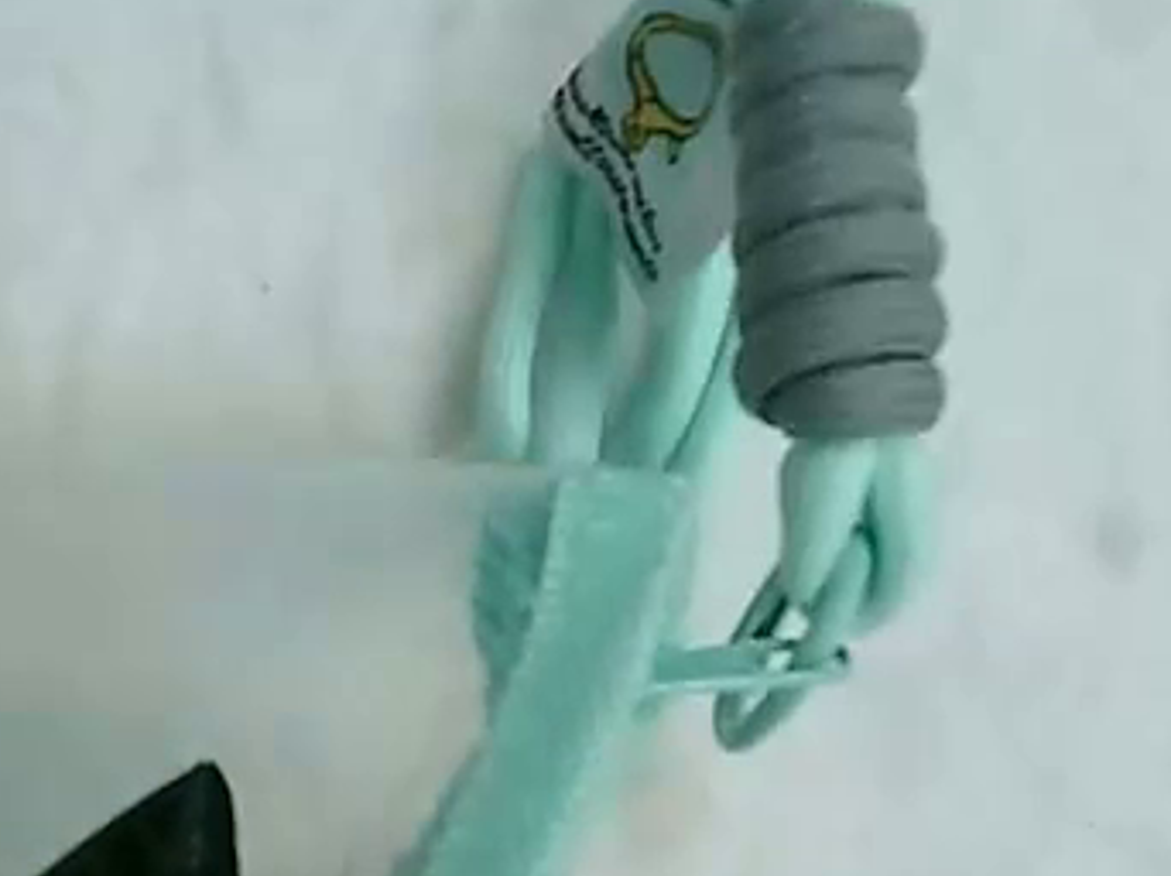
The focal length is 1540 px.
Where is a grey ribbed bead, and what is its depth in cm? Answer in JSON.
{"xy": [840, 179], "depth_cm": 12.3}
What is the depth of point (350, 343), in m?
0.18
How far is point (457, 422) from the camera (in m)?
0.18
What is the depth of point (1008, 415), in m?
0.17
